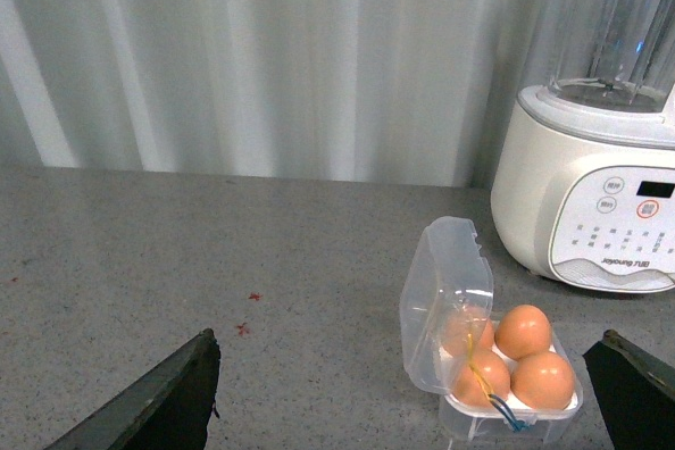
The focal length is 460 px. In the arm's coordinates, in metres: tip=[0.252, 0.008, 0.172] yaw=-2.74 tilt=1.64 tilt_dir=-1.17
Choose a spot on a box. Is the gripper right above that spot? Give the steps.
Box: at (450, 278)
Spot straight below the gripper: below the picture
Error right in the picture ≈ 0.044 m
Error up in the picture ≈ 0.147 m
Picture right, in the arm's axes = (cos(yaw), sin(yaw)) = (cos(-2.74), sin(-2.74)) = (-0.920, -0.391)
Picture up, in the arm's axes = (-sin(yaw), cos(yaw)) = (0.391, -0.920)
Move = error right × picture right + error up × picture up = 0.044 × (-0.920, -0.391) + 0.147 × (0.391, -0.920) = (0.017, -0.152) m
New position = tip + move = (0.252, 0.008) + (0.017, -0.152) = (0.269, -0.144) m
Length of the move = √(0.017² + (-0.152)²) = 0.153 m
Lined up (within 0.02 m)? 0.153 ≥ 0.02, so no
